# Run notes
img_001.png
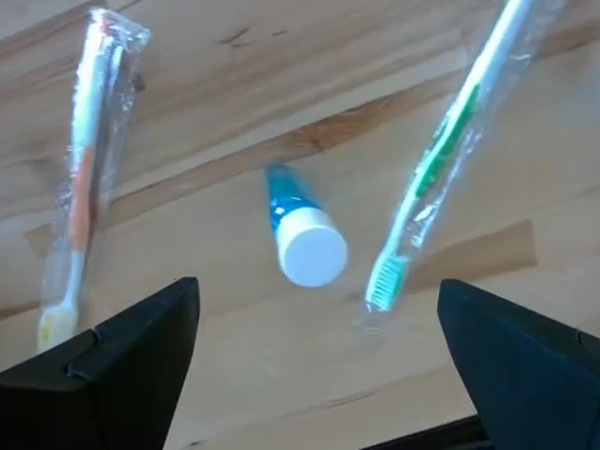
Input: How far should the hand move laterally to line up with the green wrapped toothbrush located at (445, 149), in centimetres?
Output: Around 7.4 centimetres right.
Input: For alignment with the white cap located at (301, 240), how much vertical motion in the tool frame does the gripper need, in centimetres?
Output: Target offset 0.7 centimetres up.
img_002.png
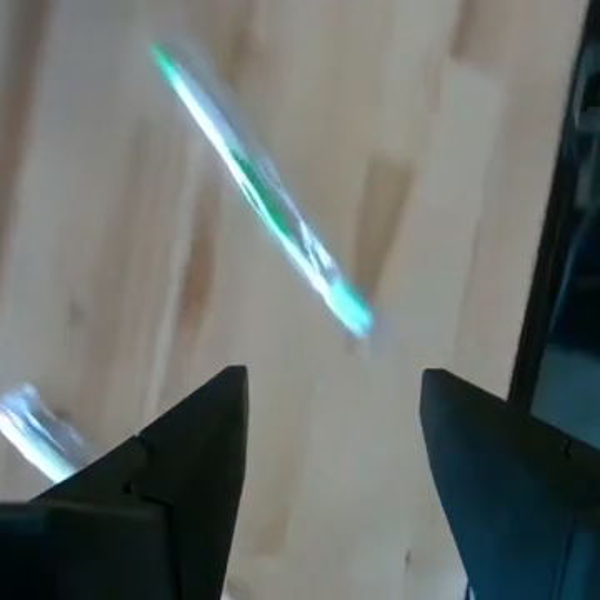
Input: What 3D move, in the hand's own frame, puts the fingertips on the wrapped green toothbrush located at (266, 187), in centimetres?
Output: Head 2.0 centimetres left, 1.5 centimetres up and 20.4 centimetres forward.
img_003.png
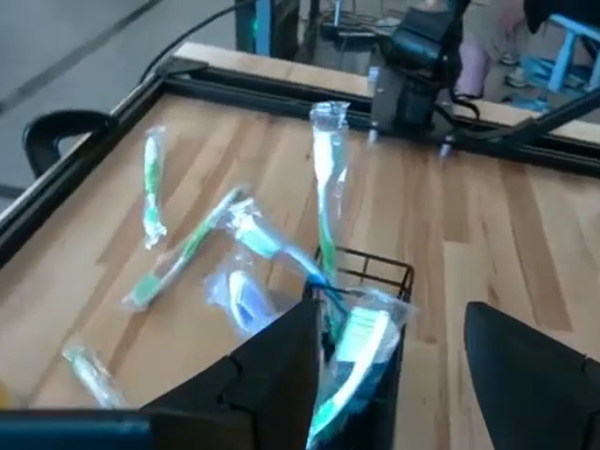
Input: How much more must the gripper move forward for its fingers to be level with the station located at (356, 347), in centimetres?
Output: It's 6.4 centimetres.
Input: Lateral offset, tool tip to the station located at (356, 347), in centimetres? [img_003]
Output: Close to 1.2 centimetres left.
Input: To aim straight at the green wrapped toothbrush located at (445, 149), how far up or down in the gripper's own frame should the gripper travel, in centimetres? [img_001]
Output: Looks like 2.3 centimetres up.
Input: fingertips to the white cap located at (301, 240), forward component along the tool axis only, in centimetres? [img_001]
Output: Around 2.5 centimetres forward.
